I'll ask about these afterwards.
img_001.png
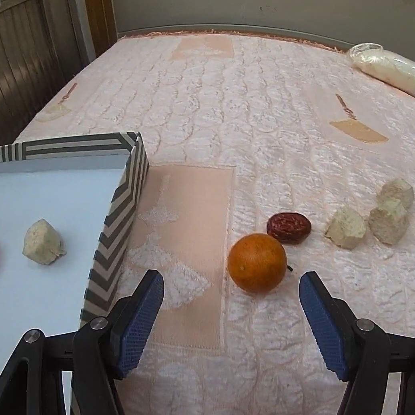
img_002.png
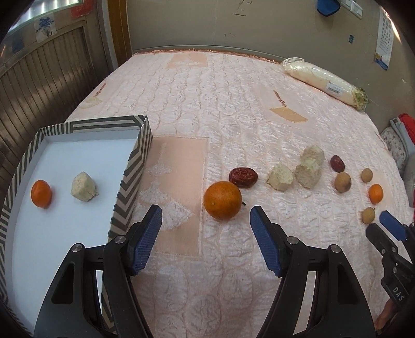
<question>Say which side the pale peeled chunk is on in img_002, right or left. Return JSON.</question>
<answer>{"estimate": "left"}</answer>
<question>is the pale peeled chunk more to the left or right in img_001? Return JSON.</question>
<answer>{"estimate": "left"}</answer>
